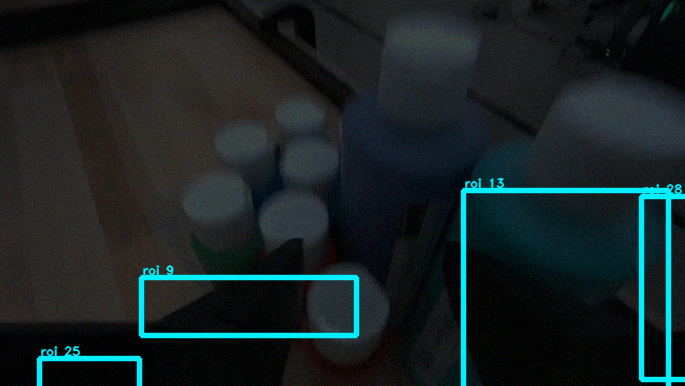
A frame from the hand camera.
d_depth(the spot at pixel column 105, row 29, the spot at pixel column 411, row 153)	362 millimetres
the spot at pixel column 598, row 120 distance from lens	72 millimetres
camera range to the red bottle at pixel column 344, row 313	118 millimetres
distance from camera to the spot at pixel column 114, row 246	240 millimetres
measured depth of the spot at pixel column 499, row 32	2571 millimetres
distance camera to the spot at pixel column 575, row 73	2221 millimetres
